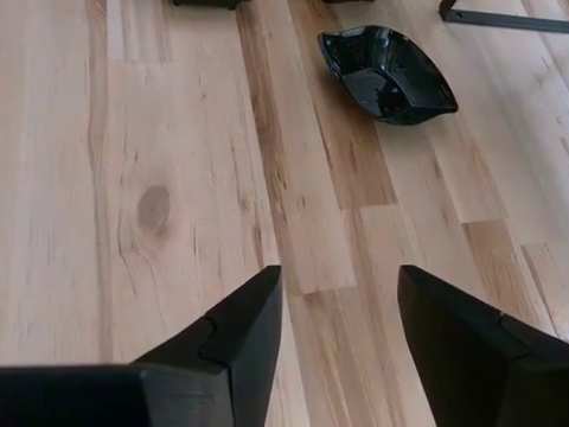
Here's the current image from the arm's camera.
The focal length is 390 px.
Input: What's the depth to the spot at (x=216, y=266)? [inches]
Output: 8.4 inches
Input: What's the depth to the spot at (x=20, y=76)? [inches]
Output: 9.2 inches
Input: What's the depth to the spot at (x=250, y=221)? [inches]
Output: 9.0 inches
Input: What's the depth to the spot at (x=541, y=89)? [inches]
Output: 13.4 inches
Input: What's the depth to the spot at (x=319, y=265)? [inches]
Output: 8.9 inches
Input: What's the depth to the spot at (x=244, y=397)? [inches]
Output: 2.7 inches
